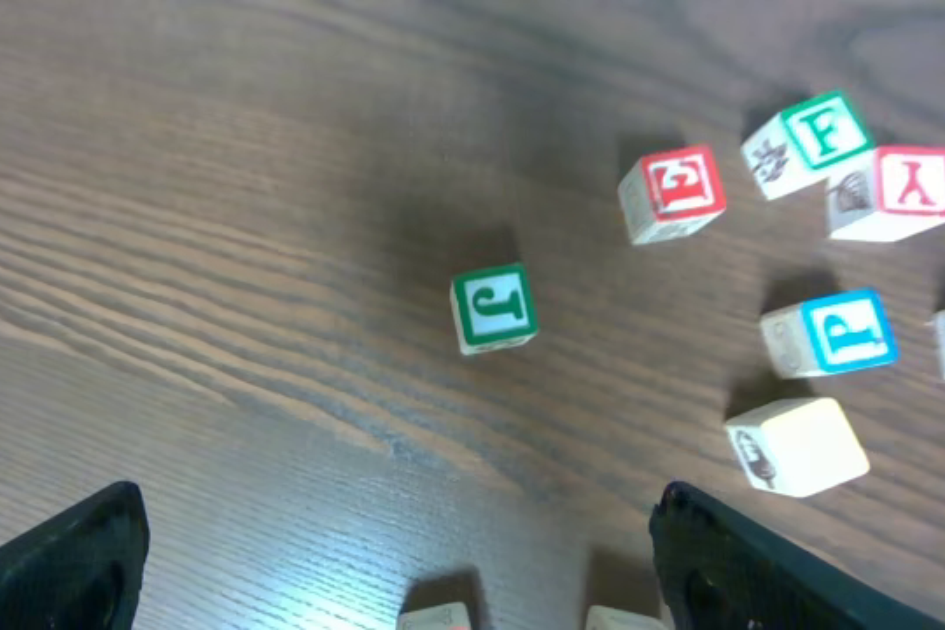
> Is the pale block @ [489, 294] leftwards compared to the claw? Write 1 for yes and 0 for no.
0
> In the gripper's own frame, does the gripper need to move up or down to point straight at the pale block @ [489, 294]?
down
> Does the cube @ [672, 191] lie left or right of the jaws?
right
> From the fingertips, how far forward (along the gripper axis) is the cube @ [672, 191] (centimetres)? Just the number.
16.4
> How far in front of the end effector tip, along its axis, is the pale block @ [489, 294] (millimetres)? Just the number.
142
